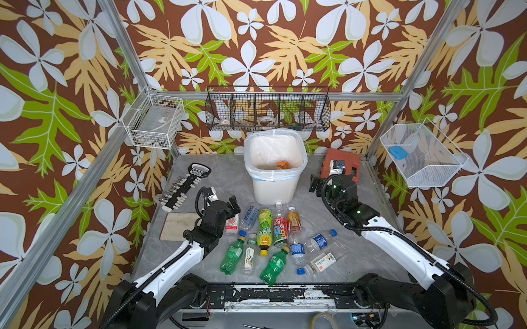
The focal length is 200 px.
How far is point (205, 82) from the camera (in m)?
0.912
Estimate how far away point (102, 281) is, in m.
0.681
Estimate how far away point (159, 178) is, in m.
1.085
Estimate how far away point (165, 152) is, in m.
1.134
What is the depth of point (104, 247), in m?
0.694
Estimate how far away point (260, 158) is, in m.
1.001
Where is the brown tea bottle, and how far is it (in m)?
(294, 223), 0.887 m
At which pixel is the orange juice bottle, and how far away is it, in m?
(282, 165), 0.999 m
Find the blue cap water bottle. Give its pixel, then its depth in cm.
(319, 241), 83.8 cm
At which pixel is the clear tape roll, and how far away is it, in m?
(265, 120), 1.000 m
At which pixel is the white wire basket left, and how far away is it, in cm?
(153, 121), 86.7 cm
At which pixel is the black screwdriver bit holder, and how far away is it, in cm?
(178, 192), 104.3 cm
